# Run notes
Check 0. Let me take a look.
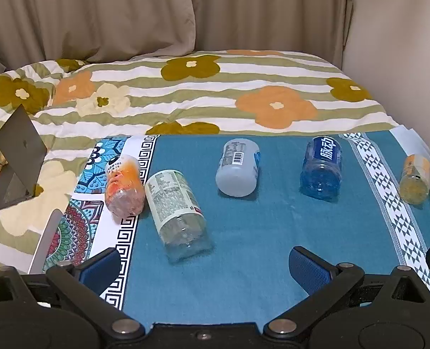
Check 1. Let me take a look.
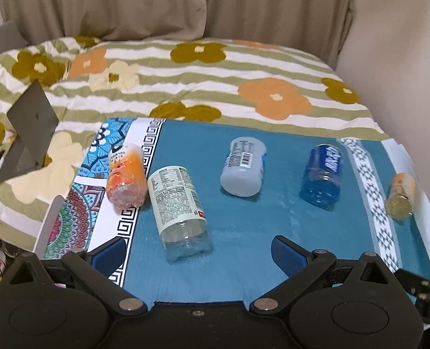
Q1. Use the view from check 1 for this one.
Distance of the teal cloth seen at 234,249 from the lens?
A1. 295 millimeters

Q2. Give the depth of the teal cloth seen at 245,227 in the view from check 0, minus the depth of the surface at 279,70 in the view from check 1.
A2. -591 millimeters

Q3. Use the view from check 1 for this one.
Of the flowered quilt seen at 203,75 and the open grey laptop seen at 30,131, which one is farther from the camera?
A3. The flowered quilt

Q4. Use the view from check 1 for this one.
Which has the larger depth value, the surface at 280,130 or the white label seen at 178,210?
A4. The surface at 280,130

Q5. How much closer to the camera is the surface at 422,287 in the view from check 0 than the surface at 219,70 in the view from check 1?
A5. 833 millimeters

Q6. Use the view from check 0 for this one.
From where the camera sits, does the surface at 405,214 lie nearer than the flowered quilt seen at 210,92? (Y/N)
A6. Y

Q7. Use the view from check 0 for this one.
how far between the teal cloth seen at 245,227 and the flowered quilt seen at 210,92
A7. 731 millimeters

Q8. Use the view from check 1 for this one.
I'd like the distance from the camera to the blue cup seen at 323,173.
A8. 311 millimeters

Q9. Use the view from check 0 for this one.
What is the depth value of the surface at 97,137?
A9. 826 millimeters

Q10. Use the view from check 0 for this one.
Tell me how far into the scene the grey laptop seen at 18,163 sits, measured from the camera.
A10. 595 millimeters

